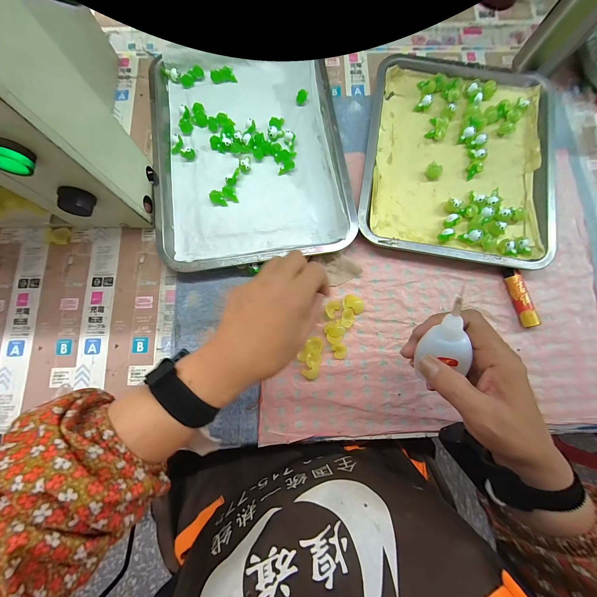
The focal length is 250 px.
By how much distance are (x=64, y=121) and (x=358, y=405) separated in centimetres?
40.9

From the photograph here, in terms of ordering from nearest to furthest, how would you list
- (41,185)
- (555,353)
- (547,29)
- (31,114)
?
(31,114) < (41,185) < (555,353) < (547,29)

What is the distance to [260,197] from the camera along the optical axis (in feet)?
1.18

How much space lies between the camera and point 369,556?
189 mm

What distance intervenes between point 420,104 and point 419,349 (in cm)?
37.7

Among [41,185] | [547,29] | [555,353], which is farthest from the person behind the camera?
[547,29]

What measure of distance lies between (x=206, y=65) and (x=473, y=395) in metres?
0.56

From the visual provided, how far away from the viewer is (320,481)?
0.26 metres

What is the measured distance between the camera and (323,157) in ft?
1.23

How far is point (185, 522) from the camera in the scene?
348 millimetres

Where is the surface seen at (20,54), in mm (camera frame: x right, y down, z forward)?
(-199, -175, 181)

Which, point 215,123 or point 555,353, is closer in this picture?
point 555,353

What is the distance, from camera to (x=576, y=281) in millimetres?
340

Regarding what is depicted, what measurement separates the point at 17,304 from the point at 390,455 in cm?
53.4

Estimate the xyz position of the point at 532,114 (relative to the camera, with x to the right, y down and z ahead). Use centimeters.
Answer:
(35.0, -27.4, 37.8)

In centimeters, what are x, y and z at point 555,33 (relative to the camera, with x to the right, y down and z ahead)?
(36.2, -37.3, 35.6)

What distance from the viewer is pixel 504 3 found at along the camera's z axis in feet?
1.38

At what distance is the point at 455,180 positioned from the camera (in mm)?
369

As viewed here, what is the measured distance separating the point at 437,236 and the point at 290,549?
0.38 m

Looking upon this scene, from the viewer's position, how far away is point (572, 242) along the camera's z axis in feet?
1.15

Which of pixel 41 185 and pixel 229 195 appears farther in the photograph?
pixel 229 195

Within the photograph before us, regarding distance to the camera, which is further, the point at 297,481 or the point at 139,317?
the point at 139,317

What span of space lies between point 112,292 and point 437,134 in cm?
51.0
